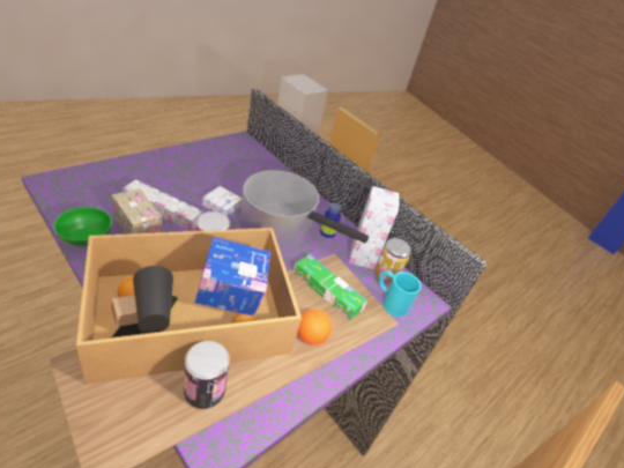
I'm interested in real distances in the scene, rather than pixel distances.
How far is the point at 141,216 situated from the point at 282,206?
1.324ft

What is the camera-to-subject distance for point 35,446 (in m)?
1.524

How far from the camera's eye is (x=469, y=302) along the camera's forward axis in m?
2.456

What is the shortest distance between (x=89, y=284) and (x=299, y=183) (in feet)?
1.965

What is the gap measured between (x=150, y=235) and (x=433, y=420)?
59.44 inches

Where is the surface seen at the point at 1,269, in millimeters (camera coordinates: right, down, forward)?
(-1412, 162, 2020)

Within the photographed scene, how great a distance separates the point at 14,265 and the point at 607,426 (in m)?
2.848

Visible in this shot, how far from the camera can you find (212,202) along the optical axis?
1.193m

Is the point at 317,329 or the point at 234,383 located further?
the point at 317,329

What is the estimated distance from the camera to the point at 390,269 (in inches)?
43.03

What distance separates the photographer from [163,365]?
81.8 cm

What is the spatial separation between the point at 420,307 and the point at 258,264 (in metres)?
0.448

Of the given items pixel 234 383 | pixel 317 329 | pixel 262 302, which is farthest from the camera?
pixel 262 302

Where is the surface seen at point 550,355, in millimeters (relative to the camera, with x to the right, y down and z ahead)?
(1252, 636, 2278)

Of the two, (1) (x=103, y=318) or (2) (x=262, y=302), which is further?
(2) (x=262, y=302)

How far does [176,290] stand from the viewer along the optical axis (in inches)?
38.48

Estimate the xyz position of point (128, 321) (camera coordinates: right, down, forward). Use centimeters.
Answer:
(-34.5, 16.5, 83.5)

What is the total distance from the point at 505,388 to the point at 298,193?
152.1cm

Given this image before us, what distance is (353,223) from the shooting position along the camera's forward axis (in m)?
1.290

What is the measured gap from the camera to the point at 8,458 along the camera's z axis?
4.870ft

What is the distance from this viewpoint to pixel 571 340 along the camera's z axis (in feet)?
7.838

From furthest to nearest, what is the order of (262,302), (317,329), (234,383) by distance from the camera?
(262,302)
(317,329)
(234,383)

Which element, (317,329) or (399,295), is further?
(399,295)
